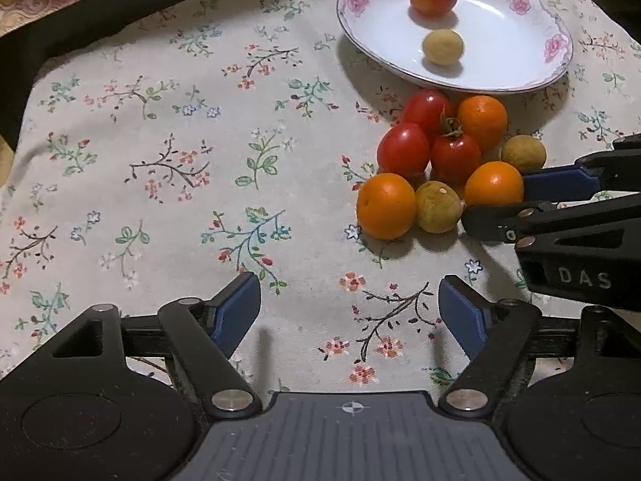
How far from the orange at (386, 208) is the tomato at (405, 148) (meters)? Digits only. 0.039
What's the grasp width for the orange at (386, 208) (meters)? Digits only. 0.030
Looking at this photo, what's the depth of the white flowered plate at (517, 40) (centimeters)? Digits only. 29.2
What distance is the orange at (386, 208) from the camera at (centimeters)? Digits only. 19.0
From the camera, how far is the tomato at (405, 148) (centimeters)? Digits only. 21.1
